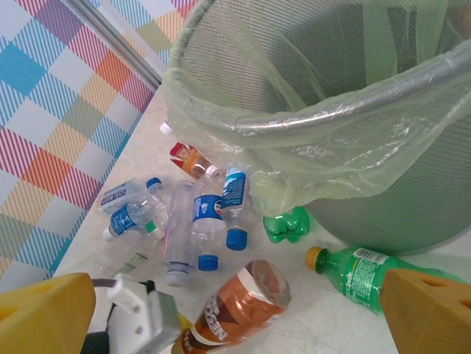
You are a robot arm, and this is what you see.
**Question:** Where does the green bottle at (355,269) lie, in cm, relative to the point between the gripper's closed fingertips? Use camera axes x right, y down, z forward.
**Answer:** [12.6, 5.9, 20.4]

